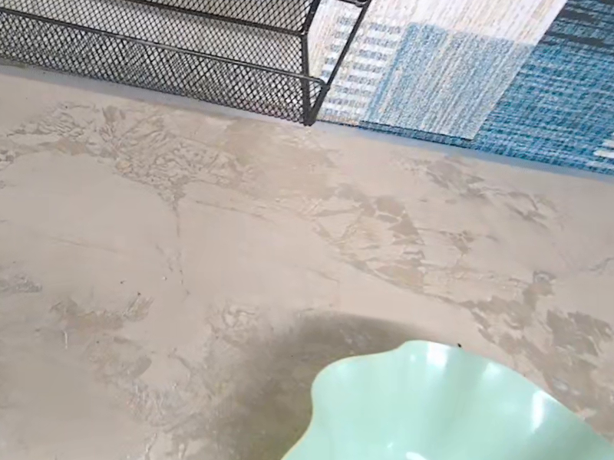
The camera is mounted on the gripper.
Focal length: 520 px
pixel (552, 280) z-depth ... 53.9 cm
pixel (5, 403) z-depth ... 29.1 cm
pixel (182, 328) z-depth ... 37.0 cm
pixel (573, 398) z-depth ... 46.1 cm
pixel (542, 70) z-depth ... 60.8 cm
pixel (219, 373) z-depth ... 36.0 cm
